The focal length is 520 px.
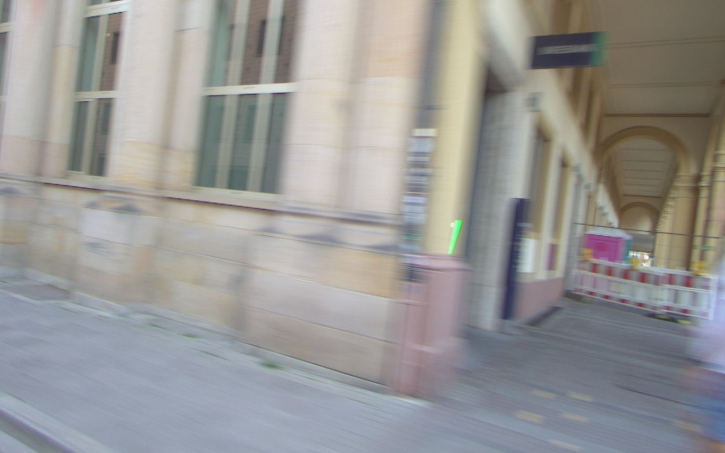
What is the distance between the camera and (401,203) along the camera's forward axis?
4.70 m

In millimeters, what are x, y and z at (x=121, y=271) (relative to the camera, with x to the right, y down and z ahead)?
(-2908, 524, 6060)

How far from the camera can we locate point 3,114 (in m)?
7.65

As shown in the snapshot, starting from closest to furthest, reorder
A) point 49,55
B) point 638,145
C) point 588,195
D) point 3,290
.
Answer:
point 3,290
point 49,55
point 588,195
point 638,145

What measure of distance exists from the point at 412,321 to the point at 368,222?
903mm

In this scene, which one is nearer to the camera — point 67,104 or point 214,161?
point 214,161

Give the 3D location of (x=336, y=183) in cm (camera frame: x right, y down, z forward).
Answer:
(-26, -40, 506)

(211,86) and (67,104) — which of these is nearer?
(211,86)

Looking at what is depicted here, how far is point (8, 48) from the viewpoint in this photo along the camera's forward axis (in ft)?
29.8

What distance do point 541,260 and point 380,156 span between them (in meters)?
7.75

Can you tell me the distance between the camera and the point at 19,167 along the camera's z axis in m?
7.65

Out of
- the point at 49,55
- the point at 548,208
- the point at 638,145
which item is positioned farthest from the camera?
the point at 638,145

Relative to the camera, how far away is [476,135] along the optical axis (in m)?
7.86

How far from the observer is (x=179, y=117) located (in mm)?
6606

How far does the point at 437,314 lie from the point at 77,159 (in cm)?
669

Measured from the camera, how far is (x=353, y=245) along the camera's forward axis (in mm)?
4648

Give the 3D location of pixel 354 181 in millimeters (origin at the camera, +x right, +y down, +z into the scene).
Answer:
(-77, -400, 4800)

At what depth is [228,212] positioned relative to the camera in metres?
6.00

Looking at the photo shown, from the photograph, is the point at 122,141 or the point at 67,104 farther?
the point at 67,104

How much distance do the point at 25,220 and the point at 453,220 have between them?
21.8 feet

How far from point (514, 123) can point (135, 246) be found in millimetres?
5464

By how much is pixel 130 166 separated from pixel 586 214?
18.1 metres

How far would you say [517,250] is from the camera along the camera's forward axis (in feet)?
26.0
